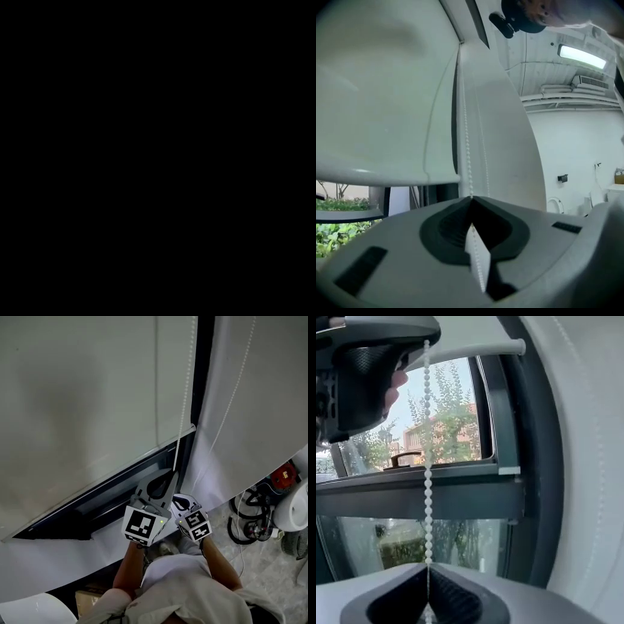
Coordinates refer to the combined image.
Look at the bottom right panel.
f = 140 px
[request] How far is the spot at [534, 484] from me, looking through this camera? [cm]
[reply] Maybe 19.6 centimetres.
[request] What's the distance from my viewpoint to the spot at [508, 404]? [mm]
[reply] 217 millimetres, roughly.
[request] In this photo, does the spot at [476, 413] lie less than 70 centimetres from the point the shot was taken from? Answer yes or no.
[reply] Yes.
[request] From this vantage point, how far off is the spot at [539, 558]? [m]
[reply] That's 0.173 metres.
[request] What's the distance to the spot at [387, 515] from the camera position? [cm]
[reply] About 23.4 centimetres from the camera.
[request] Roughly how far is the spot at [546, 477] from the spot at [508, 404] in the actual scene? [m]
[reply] They're about 0.120 metres apart.
